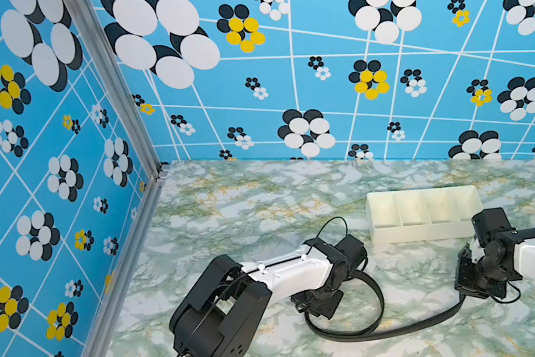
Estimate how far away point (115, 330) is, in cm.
93.2
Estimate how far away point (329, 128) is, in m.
1.17
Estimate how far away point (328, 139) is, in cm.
119.8
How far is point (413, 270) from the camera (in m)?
1.01
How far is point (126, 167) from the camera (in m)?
1.14
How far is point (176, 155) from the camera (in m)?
1.24
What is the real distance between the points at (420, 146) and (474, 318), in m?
0.52
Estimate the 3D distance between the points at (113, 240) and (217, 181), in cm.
31.1
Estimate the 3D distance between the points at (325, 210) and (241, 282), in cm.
59.8
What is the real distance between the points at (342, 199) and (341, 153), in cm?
16.3
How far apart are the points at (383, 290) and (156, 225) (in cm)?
61.6
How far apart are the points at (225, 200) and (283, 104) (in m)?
0.30
